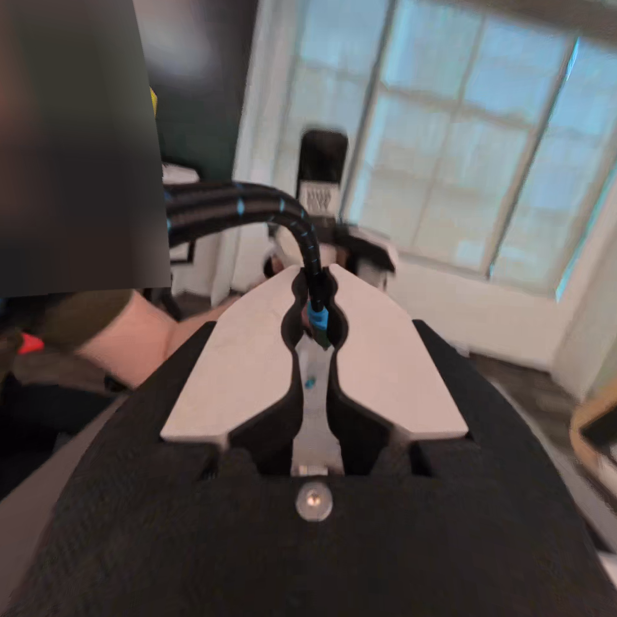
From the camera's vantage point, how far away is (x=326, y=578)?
45 millimetres

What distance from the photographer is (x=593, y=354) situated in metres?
2.674

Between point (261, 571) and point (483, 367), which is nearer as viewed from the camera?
point (261, 571)

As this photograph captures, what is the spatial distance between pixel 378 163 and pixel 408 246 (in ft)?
2.712

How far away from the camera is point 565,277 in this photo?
2844 millimetres

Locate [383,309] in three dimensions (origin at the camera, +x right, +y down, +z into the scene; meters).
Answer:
(0.025, 0.000, 0.099)

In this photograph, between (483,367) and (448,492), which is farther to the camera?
(483,367)

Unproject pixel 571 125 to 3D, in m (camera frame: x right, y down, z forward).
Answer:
(2.313, -1.613, 2.492)

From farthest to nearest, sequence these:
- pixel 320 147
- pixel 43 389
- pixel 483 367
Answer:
pixel 483 367 > pixel 43 389 > pixel 320 147

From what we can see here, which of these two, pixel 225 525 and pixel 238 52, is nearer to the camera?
pixel 225 525

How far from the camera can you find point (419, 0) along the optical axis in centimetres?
228.0

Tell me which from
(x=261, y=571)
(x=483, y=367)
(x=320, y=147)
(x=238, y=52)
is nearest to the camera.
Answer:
(x=261, y=571)

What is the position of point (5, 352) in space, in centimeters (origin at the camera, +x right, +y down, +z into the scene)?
(-33.3, 4.6, 35.9)

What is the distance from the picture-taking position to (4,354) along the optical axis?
0.358 metres

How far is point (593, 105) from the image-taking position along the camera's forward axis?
2.430 m

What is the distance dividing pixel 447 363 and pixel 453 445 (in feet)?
0.074

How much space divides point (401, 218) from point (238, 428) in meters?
3.060

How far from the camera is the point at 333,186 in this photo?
0.297 m

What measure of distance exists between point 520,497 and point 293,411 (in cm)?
4.7

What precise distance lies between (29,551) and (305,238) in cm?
37.4

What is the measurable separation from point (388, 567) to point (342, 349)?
47 millimetres

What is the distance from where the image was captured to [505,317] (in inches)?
117.63

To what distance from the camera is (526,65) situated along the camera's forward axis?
2.374m
